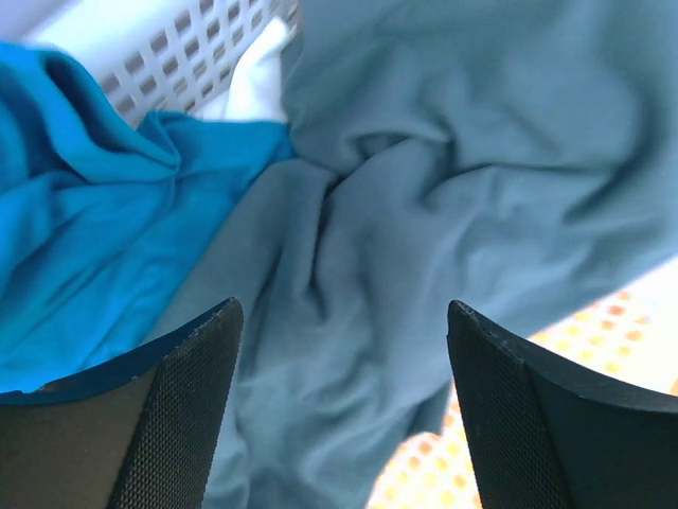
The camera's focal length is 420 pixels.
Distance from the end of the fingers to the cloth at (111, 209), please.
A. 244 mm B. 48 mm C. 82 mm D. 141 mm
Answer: C
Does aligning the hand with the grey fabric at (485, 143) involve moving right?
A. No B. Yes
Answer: B
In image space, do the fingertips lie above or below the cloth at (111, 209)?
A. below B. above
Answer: A
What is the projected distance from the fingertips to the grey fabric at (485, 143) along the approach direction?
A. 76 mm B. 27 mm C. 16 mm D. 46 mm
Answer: A
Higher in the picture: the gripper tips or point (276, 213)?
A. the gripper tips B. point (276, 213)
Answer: B
